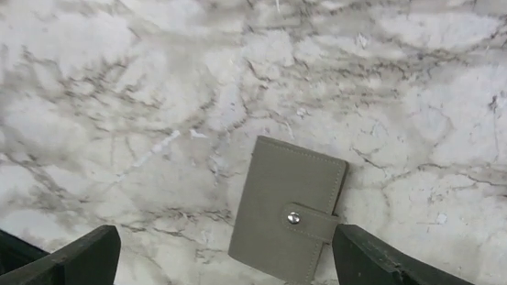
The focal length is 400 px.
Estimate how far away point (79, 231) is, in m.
0.429
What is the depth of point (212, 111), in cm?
34.9
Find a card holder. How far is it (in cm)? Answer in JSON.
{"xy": [286, 223], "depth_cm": 30.8}
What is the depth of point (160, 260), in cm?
38.8
